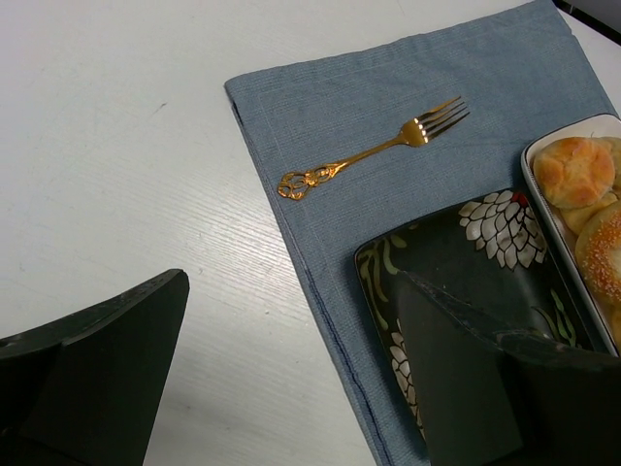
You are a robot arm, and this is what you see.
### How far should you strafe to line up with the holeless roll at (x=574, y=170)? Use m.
Right 0.252 metres.

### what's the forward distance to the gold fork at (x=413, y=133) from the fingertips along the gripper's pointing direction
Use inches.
9.3 inches.

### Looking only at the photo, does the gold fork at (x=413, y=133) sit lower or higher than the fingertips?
Higher.

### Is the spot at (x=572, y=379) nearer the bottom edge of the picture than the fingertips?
Yes.

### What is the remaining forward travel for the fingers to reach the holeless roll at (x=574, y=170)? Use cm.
18.5 centimetres.

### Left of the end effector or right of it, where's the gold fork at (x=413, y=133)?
Right.

